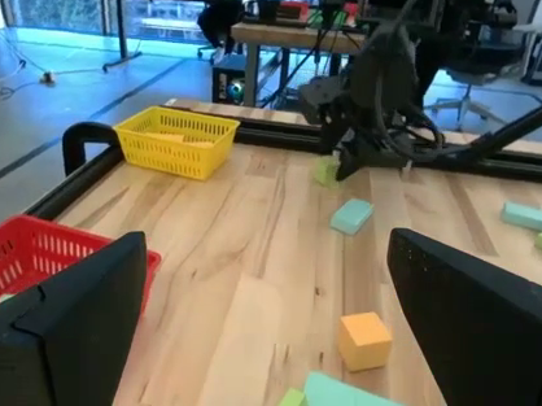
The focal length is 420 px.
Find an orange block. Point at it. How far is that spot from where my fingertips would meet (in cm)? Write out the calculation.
Where the fingertips would meet: pixel (267, 250), depth ≈ 11.0 cm
Orange block: pixel (363, 339), depth ≈ 31.1 cm
Forward = object depth − fingertip depth = 31.1 − 11.0 = 20.1 cm
Right of the fingertips ≈ 9.0 cm
Down from the fingertips ≈ 10.2 cm
Distance = √(forward² + right² + down²) = √(20.1² + 9.0² + 10.2²) = 24.3 cm
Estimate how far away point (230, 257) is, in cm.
43.5
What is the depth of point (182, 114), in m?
0.656
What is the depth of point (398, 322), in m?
0.365
